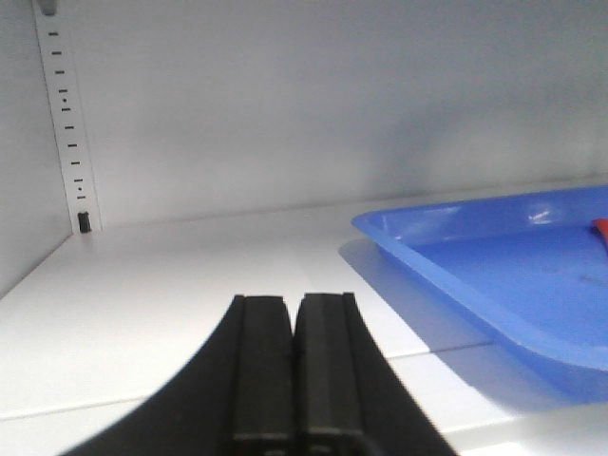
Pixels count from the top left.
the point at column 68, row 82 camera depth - 51.2 cm
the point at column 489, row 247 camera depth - 38.3 cm
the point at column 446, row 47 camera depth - 57.7 cm
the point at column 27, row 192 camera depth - 43.2 cm
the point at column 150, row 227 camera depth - 54.2 cm
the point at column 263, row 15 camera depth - 53.5 cm
